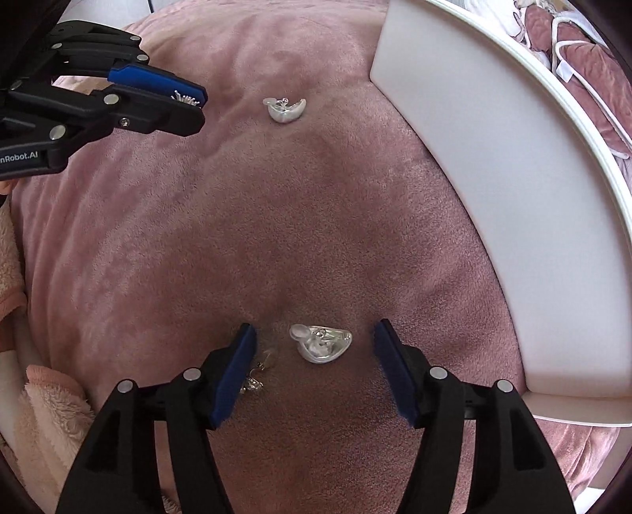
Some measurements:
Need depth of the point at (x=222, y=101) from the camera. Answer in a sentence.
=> From the lens, the point at (x=222, y=101) is about 14.1 cm away.
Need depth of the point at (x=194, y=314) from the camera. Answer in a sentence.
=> From the lens, the point at (x=194, y=314) is about 10.4 cm away.
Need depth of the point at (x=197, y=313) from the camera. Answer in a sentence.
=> From the lens, the point at (x=197, y=313) is about 10.4 cm away.
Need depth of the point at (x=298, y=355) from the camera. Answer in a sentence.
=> From the lens, the point at (x=298, y=355) is about 10.3 cm away.
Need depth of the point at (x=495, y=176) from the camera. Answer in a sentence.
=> From the lens, the point at (x=495, y=176) is about 9.7 cm away.
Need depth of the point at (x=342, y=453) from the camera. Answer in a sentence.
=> From the lens, the point at (x=342, y=453) is about 8.7 cm away.
